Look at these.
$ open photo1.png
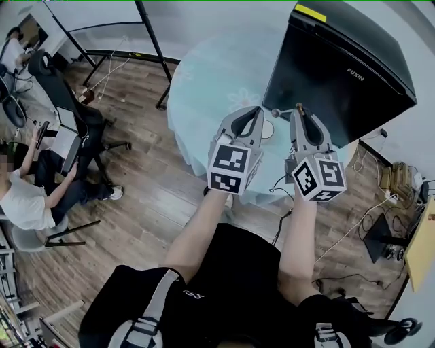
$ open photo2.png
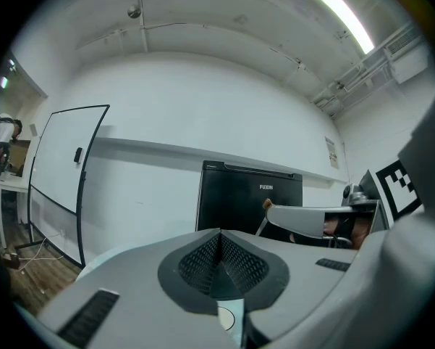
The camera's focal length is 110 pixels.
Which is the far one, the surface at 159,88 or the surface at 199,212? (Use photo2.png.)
The surface at 159,88 is farther.
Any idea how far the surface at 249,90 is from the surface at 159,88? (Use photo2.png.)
Somewhere around 1029 millimetres.
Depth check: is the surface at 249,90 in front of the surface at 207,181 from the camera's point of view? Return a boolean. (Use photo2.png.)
False
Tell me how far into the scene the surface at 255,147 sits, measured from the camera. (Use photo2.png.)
That's 956 millimetres.
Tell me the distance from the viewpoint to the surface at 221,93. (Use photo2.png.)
I'd estimate 1004 millimetres.
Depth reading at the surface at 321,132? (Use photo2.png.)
It's 1329 millimetres away.
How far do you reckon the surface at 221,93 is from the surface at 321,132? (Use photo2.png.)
Close to 1724 millimetres.
